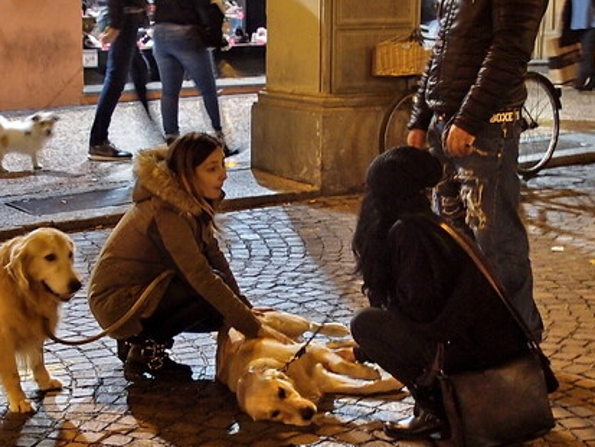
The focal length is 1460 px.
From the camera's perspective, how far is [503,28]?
6079 millimetres

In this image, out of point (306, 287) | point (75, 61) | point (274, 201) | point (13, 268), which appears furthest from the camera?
point (75, 61)

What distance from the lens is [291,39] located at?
35.7 feet

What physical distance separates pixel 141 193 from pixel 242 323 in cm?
72

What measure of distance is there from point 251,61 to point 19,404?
539 inches

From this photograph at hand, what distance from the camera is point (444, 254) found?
5.18 m

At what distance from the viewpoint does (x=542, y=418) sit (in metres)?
5.25

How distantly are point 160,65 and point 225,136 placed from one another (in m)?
1.19

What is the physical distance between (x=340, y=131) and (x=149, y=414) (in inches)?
200

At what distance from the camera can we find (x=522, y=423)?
5.23 meters

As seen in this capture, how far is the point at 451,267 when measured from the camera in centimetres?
519

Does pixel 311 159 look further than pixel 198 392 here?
Yes

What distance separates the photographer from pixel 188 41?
38.4 feet

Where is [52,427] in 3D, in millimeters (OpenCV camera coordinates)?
(-967, 803, 5695)

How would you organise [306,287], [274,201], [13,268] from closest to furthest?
1. [13,268]
2. [306,287]
3. [274,201]

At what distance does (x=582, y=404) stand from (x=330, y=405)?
1022 millimetres

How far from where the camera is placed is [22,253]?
5.63m

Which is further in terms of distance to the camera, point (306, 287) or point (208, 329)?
point (306, 287)

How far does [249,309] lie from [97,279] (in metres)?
0.70

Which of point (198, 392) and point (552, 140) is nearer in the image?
point (198, 392)

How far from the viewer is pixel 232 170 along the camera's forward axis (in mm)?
11363

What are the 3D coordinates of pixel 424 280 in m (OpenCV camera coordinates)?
(0.45, 0.20, 5.20)

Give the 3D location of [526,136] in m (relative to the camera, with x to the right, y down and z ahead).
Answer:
(1.96, -0.74, 12.59)
